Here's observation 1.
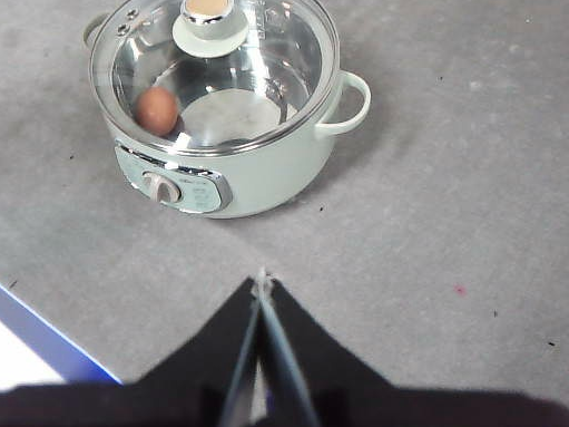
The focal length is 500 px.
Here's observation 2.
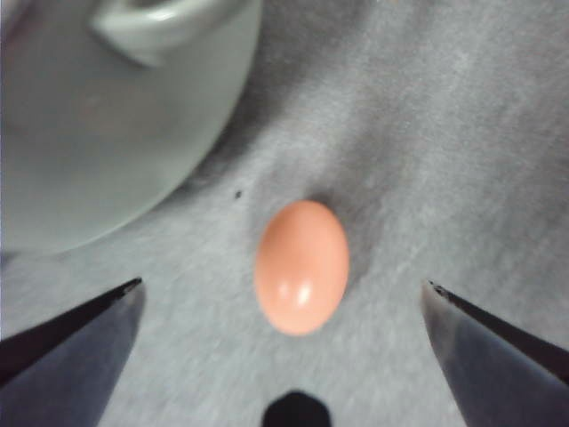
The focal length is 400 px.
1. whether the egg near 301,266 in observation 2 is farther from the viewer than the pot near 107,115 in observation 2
yes
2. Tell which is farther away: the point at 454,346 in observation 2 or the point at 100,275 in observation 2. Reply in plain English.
It's the point at 100,275 in observation 2.
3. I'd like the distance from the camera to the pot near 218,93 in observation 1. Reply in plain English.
The camera is 0.577 metres from the pot near 218,93 in observation 1.
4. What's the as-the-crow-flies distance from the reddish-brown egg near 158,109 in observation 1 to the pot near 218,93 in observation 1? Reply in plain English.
My estimate is 0.098 metres.
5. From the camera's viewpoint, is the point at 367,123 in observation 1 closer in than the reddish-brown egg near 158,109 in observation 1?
no
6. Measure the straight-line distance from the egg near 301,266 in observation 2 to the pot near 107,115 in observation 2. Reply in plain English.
About 0.093 metres apart.
